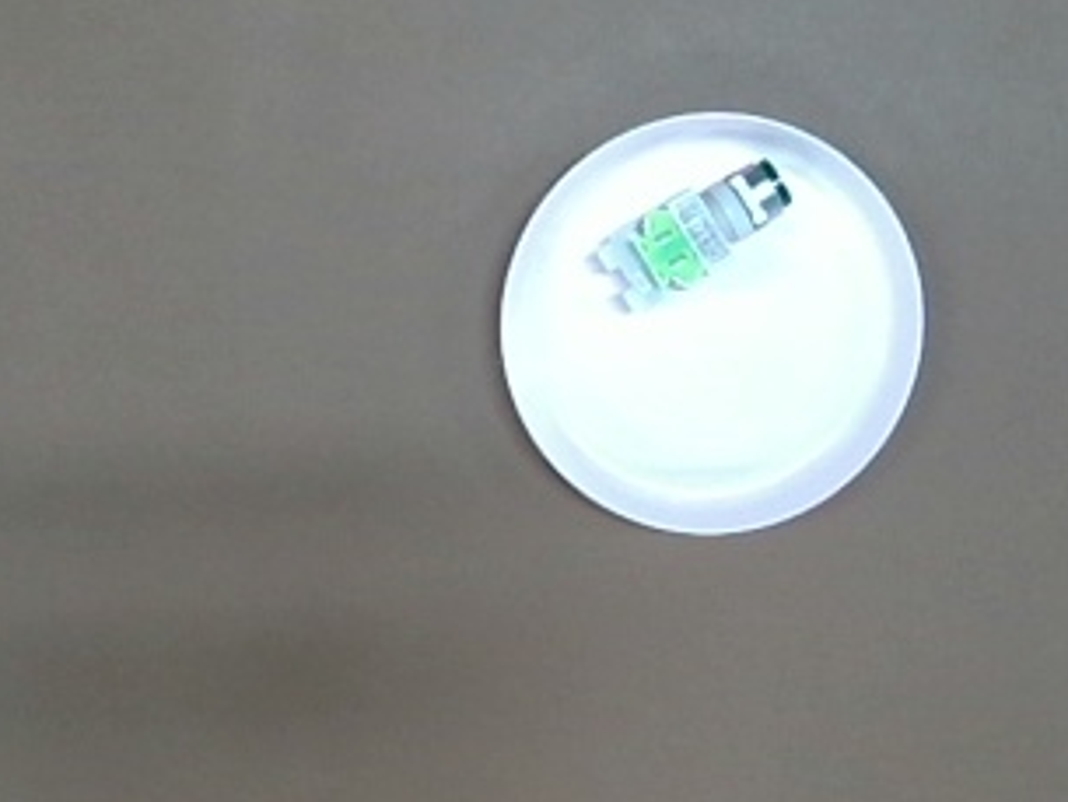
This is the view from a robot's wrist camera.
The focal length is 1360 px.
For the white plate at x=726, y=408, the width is 183 millimeters.
